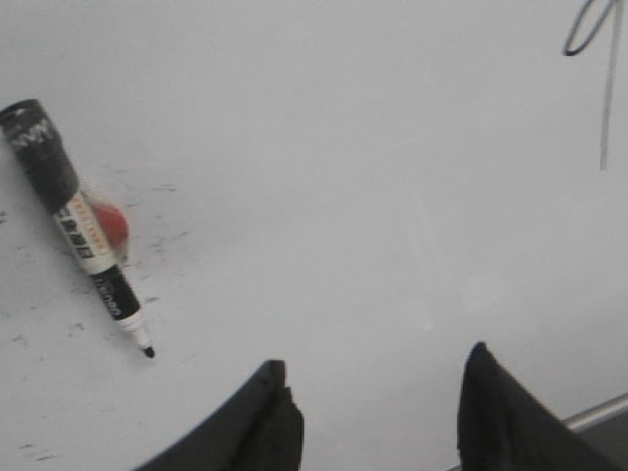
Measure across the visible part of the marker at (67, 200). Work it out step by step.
Actual size ≈ 13.7 cm
Opposite edges: (14, 104), (153, 355)
Size in pixels = √((153 − 14)² + (355 − 104)²) = 287 px
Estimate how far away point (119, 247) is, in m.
0.299
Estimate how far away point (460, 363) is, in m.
0.417
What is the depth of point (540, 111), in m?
0.359
